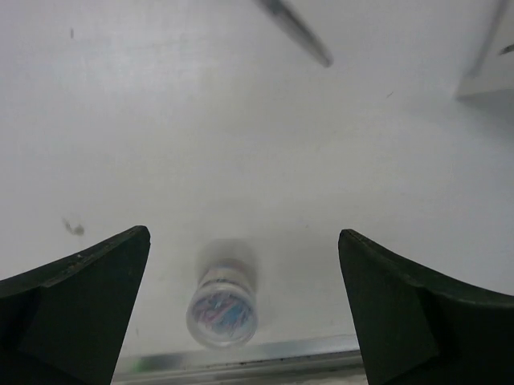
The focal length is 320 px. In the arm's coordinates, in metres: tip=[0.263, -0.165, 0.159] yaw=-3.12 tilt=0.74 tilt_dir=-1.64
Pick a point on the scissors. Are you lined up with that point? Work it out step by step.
Scissors: pixel (287, 19)
Spot straight below the gripper: (236, 193)
Gap right in the picture ≈ 0.043 m
Gap up in the picture ≈ 0.149 m
Picture right, in the arm's axes = (cos(yaw), sin(yaw)) = (cos(-3.12), sin(-3.12)) = (-1.000, -0.022)
Picture up, in the arm's axes = (-sin(yaw), cos(yaw)) = (0.022, -1.000)
Move = gap right × picture right + gap up × picture up = 0.043 × (-1.000, -0.022) + 0.149 × (0.022, -1.000) = (-0.040, -0.150) m
Goal = tip + move = (0.263, -0.165) + (-0.040, -0.150) = (0.223, -0.315) m
Distance to move = √((-0.040)² + (-0.150)²) = 0.155 m
Lined up (within 0.02 m)? 0.155 ≥ 0.02, so no
